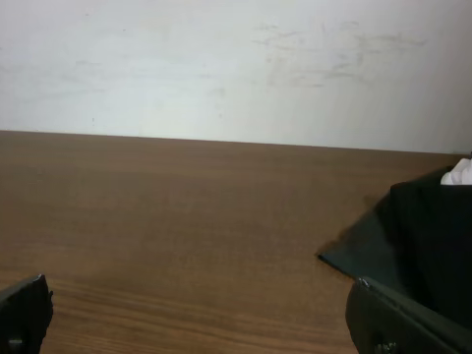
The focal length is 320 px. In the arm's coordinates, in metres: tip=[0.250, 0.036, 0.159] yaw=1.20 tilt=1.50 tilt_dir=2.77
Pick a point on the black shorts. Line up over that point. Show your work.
Black shorts: at (463, 245)
Going straight down, the gripper lands: below the image
Gap right in the image: about 0.278 m
Gap up in the image: about 0.194 m
Image right, in the arm's axes = (cos(yaw), sin(yaw)) = (cos(1.20), sin(1.20)) = (0.362, 0.932)
Image up, in the arm's axes = (-sin(yaw), cos(yaw)) = (-0.932, 0.362)
Move = gap right * image right + gap up * image up = 0.278 * (0.362, 0.932) + 0.194 * (-0.932, 0.362) = (-0.080, 0.329) m
Target = tip + move = (0.250, 0.036) + (-0.080, 0.329) = (0.170, 0.365) m
Distance to move = sqrt((-0.080)^2 + 0.329^2) = 0.339 m
Already lined up (within 0.02 m)? 0.339 >= 0.02, so no
